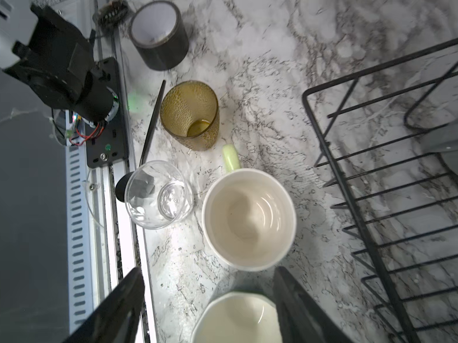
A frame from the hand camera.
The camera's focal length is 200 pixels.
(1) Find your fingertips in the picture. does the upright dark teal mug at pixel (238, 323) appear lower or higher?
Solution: lower
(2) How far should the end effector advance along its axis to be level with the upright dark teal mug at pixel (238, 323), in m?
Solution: 0.073
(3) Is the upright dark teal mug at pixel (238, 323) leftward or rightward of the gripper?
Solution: right
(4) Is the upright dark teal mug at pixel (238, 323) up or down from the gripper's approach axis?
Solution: down
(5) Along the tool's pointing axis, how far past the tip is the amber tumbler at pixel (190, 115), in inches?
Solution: 9.5
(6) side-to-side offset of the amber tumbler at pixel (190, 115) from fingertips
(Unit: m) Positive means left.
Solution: 0.030
